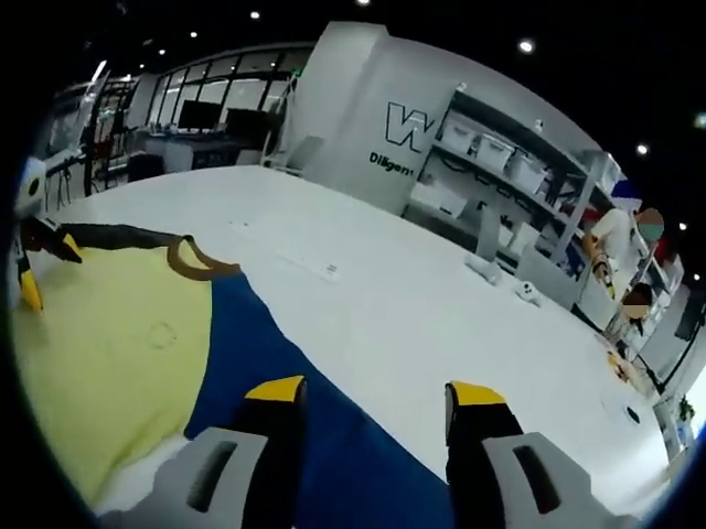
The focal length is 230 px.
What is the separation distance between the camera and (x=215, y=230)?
0.351 m

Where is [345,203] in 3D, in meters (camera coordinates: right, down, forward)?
(-0.069, -0.255, 0.791)

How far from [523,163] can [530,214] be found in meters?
0.878

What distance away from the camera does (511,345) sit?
1.225 feet

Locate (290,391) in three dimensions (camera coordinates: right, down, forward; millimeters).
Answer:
(-31, 49, 87)

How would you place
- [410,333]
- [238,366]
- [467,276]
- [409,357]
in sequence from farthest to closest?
[467,276] → [410,333] → [409,357] → [238,366]

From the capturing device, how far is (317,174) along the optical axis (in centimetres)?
237.5

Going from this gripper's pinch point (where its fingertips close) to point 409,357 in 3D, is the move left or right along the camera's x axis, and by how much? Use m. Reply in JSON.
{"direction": "right", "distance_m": 0.043}

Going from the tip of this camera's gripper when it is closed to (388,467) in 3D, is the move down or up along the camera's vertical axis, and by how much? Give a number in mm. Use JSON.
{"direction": "down", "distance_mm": 102}

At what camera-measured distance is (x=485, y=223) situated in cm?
138.0

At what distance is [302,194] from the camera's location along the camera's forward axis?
0.714m

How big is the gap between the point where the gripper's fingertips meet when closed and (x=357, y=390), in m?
0.099

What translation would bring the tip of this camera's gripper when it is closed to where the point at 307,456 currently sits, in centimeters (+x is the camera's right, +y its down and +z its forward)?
(-5.5, 8.1, 0.6)

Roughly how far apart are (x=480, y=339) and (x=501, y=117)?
6.798 feet

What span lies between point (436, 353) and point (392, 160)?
7.887ft

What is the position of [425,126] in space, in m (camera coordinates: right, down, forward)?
(0.626, -1.575, 2.033)

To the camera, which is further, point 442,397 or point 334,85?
point 334,85

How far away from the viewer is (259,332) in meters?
0.217

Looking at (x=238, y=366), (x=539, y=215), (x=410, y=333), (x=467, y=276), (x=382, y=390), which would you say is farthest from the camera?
(x=539, y=215)

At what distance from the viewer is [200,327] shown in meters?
0.187

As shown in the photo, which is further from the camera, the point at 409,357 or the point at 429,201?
the point at 429,201

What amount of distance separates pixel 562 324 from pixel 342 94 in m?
2.558

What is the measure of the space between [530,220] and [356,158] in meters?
2.070

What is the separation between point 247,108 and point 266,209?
3.782 m

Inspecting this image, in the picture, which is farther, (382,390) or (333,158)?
(333,158)

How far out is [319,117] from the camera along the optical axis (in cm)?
199.4

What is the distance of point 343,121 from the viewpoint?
2057 mm
